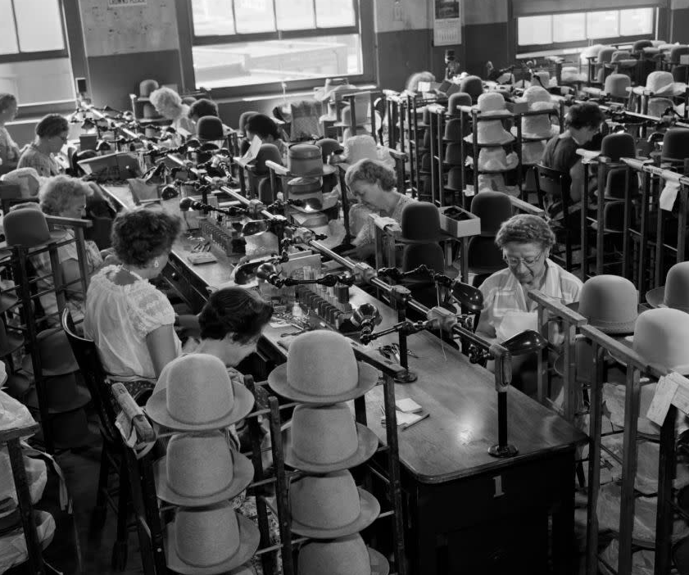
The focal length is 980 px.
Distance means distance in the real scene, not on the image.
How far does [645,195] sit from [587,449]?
242 cm

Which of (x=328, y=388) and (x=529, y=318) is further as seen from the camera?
(x=529, y=318)

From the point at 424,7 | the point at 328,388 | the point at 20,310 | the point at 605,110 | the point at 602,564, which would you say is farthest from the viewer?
the point at 424,7

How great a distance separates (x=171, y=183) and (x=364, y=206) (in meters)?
1.82

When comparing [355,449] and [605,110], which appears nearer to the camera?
[355,449]

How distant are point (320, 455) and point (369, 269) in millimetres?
1097

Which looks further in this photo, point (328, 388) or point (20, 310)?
point (20, 310)

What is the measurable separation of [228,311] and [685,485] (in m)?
1.70

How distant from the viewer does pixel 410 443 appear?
11.4ft

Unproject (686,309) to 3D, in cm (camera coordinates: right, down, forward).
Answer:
(127, 8, 361)

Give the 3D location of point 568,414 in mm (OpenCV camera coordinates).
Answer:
(838, 476, 3631)

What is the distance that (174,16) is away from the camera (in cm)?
1372

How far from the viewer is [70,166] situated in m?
9.24

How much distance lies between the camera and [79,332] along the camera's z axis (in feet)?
14.5

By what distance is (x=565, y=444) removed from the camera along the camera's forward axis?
343 centimetres

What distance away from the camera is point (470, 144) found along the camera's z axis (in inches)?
379

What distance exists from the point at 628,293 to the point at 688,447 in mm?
719

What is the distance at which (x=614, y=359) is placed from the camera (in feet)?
10.7

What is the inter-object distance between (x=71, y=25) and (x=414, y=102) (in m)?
5.51

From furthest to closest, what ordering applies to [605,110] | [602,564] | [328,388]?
1. [605,110]
2. [602,564]
3. [328,388]

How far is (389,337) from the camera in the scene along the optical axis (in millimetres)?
4468

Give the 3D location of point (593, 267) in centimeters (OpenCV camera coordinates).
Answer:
(203, -16, 795)

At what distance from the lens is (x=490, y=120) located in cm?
905
